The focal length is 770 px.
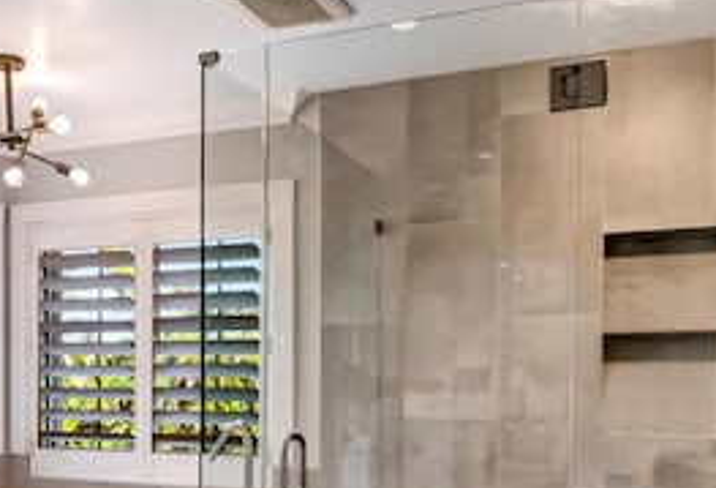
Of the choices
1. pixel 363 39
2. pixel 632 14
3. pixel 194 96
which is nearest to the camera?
pixel 632 14

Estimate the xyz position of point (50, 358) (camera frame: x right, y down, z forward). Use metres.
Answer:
(-1.58, 0.60, 3.87)

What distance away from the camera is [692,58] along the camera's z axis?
2.48m

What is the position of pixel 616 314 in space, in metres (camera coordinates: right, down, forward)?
(0.80, 0.23, 2.38)

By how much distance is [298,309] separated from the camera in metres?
2.98

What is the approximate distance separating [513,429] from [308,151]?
1.36m

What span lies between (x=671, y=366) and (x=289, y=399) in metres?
1.34

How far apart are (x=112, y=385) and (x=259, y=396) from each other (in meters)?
1.30

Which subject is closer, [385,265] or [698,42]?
[698,42]

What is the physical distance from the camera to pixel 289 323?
294 centimetres

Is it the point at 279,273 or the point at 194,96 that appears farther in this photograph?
the point at 194,96

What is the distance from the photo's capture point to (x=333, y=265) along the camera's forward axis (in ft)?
10.3

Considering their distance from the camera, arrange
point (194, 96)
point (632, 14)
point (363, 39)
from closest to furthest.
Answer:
1. point (632, 14)
2. point (363, 39)
3. point (194, 96)

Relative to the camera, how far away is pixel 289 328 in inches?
115

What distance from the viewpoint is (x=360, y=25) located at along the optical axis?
291 cm

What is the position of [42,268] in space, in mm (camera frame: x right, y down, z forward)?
(-1625, 144, 3962)

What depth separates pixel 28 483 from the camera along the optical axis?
378 centimetres

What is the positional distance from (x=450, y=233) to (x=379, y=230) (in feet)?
0.97

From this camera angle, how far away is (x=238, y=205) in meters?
2.92

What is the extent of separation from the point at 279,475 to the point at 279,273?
77 centimetres

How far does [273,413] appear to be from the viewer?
2747 mm

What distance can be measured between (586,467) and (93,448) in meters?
2.72

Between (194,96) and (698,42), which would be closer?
(698,42)
